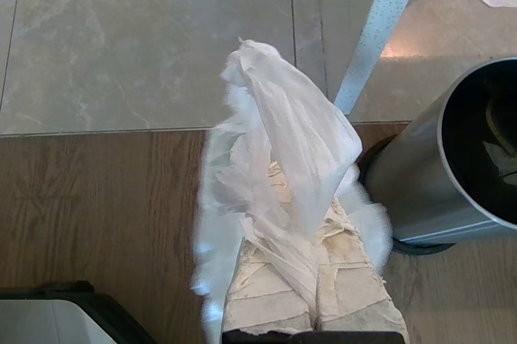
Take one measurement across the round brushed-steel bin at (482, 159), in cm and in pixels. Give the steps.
Real size ~ 19.5 cm
Edge pixels: (474, 67), (489, 236)
Apparent size = sqrt((489 - 474)**2 + (236 - 67)**2) = 170 px
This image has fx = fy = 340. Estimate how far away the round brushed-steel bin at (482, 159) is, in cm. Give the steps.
Depth = focal length * real size / apparent size = 340 * 19.5 / 170 = 39.0 cm
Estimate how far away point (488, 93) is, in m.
0.42
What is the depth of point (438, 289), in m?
0.62
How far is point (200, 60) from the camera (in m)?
0.72
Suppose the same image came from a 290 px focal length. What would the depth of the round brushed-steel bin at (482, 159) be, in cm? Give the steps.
Depth = focal length * real size / apparent size = 290 * 19.5 / 170 = 33.3 cm
